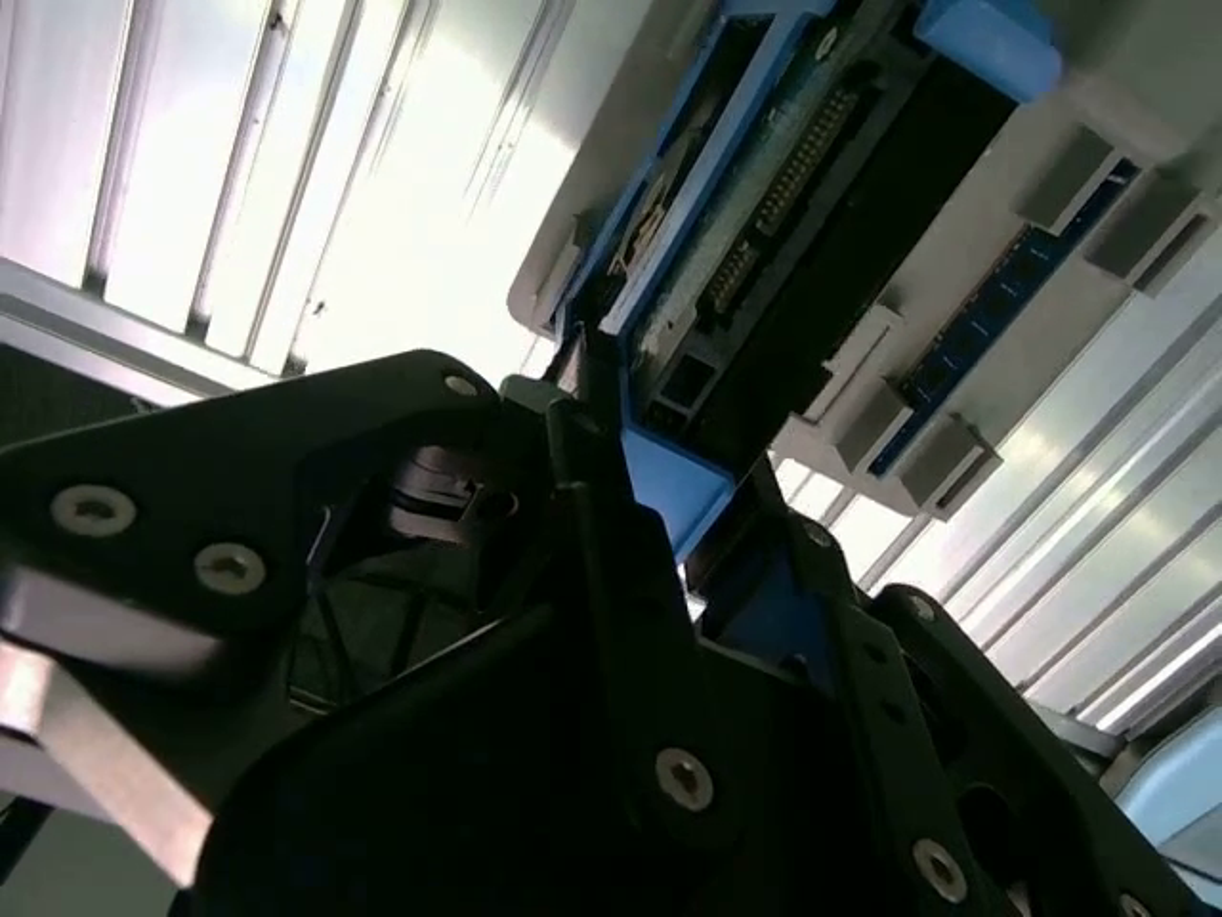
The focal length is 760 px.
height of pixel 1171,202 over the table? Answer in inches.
It's 0.9 inches up.

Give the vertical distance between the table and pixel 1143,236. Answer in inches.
Its height is 1.0 inches.

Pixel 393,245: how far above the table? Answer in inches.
It's 0.0 inches up.

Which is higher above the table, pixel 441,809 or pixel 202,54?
It's pixel 441,809.

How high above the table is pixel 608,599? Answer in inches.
It's 8.9 inches up.

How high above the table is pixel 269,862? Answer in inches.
Its height is 10.1 inches.

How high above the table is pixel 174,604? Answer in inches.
It's 9.5 inches up.

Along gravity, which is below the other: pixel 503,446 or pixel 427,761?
Pixel 503,446 is lower.

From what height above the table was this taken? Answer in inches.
The camera is at 11.3 inches.

